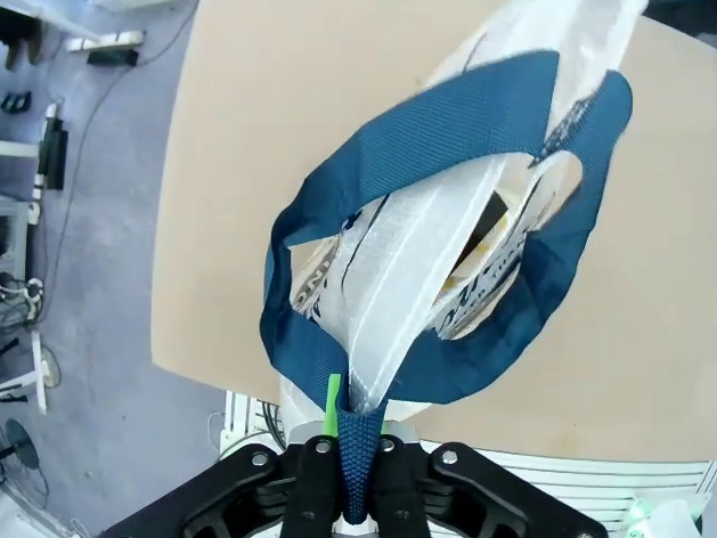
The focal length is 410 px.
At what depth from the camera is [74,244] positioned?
1786mm

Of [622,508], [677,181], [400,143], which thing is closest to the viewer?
[400,143]

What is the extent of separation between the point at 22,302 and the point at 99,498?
1.347 m

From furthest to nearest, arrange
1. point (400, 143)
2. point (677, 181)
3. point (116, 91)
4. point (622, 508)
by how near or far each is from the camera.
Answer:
point (116, 91) > point (622, 508) > point (677, 181) > point (400, 143)

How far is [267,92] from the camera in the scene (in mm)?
475

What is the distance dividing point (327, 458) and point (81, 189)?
220.6 centimetres

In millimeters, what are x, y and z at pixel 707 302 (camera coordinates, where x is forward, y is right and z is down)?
(416, 474, 39)

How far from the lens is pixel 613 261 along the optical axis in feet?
1.430

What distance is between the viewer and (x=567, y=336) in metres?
0.458

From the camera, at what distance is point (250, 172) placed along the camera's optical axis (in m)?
0.491

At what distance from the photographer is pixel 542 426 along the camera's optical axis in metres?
0.479

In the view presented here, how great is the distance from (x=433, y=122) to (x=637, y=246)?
18.03 inches

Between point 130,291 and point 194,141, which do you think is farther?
point 130,291

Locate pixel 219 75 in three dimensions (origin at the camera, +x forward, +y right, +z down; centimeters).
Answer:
(48.0, -18.2, -25.4)

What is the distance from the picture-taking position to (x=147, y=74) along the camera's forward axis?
1585 millimetres

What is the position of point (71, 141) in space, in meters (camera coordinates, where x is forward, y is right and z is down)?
(1.741, -1.516, -0.690)

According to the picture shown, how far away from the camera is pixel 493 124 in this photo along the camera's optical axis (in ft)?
0.330

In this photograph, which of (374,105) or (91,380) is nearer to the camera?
(374,105)

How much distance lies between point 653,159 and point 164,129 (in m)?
1.744

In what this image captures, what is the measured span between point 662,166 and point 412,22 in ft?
1.177

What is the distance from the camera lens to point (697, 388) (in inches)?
17.02

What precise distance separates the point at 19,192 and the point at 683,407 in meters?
3.010

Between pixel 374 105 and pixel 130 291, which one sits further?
pixel 130 291
